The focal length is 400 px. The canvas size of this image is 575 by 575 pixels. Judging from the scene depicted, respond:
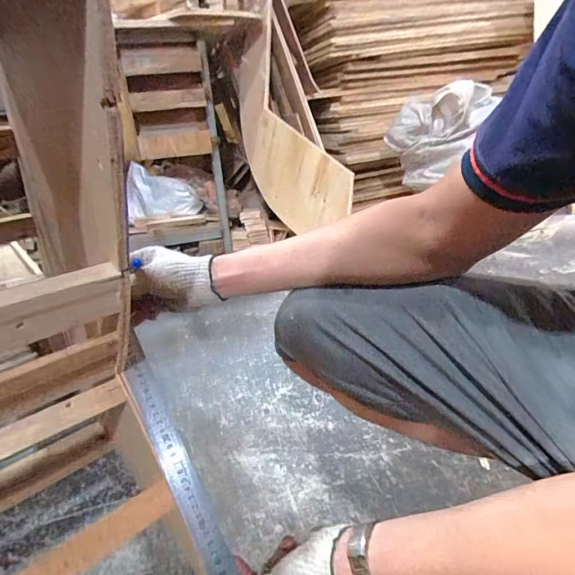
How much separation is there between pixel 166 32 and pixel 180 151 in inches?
12.85

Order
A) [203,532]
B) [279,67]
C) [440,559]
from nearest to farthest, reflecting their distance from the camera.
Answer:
[440,559] → [203,532] → [279,67]

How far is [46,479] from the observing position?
598 millimetres

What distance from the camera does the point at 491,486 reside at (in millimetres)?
544

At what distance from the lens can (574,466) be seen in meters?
0.29

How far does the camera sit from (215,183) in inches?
56.09

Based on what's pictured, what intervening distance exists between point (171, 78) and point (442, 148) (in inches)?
34.44

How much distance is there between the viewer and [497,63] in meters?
1.60

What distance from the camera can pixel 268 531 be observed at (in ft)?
1.68

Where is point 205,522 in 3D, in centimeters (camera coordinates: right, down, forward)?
(-8.6, 24.8, 42.1)

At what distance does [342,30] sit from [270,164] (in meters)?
0.54

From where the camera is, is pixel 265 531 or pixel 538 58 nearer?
pixel 538 58

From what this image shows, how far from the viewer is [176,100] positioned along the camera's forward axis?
122.5 centimetres

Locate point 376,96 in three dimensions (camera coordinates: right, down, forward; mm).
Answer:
(352, -759, 1583)

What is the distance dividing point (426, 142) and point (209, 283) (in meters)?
1.12

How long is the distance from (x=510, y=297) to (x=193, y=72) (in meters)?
1.18

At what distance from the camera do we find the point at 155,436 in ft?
1.45

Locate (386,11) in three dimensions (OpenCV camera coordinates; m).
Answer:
(0.344, -0.960, 1.387)

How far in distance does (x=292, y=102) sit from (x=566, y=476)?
1.49 meters

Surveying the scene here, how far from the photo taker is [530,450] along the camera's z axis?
313 millimetres

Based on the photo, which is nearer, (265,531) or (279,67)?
(265,531)

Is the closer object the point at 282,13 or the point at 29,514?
the point at 29,514

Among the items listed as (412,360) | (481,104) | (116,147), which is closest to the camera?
(116,147)
